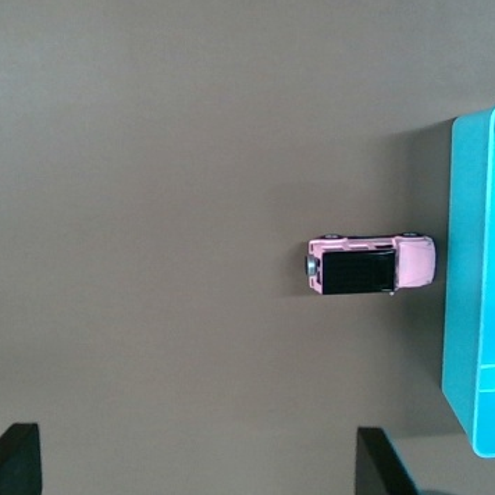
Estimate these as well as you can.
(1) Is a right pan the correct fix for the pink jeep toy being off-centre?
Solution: yes
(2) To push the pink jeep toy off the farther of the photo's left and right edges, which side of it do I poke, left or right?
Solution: right
